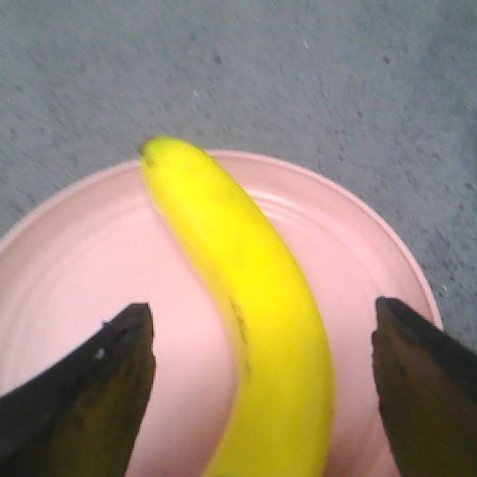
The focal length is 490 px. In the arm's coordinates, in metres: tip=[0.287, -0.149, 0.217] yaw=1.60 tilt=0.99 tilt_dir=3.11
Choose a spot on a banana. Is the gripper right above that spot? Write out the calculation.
Banana: pixel (275, 436)
Where the gripper would land: (238, 420)
Gap right in the picture ≈ 0.011 m
Gap up in the picture ≈ -0.005 m
Picture right, in the arm's axes = (cos(yaw), sin(yaw)) = (cos(1.60), sin(1.60)) = (-0.029, 1.000)
Picture up, in the arm's axes = (-sin(yaw), cos(yaw)) = (-1.000, -0.029)
Move = gap right * picture right + gap up * picture up = 0.011 * (-0.029, 1.000) + (-0.005) * (-1.000, -0.029) = (0.005, 0.011) m
Goal = tip + move = (0.287, -0.149) + (0.005, 0.011) = (0.292, -0.138) m
Distance to move = sqrt(0.005^2 + 0.011^2) = 0.012 m
Lined up (within 0.02 m)? 0.012 < 0.02, so yes
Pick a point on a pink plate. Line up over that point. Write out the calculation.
Pink plate: pixel (94, 252)
Where the gripper would land: (238, 420)
Gap right in the picture ≈ -0.069 m
Gap up in the picture ≈ 0.083 m
Picture right, in the arm's axes = (cos(yaw), sin(yaw)) = (cos(1.60), sin(1.60)) = (-0.029, 1.000)
Picture up, in the arm's axes = (-sin(yaw), cos(yaw)) = (-1.000, -0.029)
Move = gap right * picture right + gap up * picture up = -0.069 * (-0.029, 1.000) + 0.083 * (-1.000, -0.029) = (-0.081, -0.071) m
Goal = tip + move = (0.287, -0.149) + (-0.081, -0.071) = (0.206, -0.220) m
Distance to move = sqrt((-0.081)^2 + (-0.071)^2) = 0.108 m
Lined up before the move (within 0.02 m)? 0.108 >= 0.02, so no
